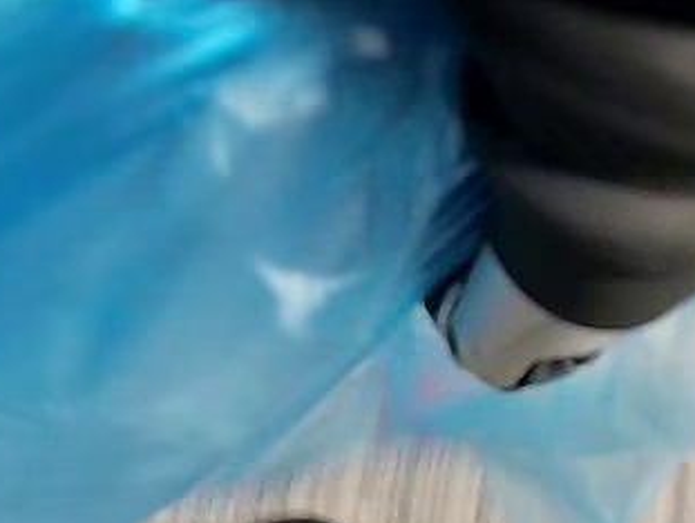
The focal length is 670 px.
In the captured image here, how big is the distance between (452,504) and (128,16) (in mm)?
736

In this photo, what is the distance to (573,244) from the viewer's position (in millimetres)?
65

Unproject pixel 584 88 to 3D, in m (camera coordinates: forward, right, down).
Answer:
(0.052, 0.019, -0.014)

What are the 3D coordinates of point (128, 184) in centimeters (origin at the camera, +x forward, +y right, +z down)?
(7.2, -2.2, -0.8)

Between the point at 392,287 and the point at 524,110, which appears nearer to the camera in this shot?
the point at 524,110

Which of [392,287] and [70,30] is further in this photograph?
[392,287]

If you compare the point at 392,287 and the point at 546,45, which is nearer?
the point at 546,45

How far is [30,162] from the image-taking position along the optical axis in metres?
0.068

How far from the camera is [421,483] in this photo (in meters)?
0.714

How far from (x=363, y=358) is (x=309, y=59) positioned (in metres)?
0.051

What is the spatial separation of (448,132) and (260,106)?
2.0cm

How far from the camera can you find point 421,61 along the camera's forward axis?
0.241 ft

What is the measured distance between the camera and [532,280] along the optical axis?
75mm

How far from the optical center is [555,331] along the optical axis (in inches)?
3.26

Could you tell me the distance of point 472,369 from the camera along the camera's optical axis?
0.102 metres

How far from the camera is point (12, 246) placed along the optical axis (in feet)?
0.252

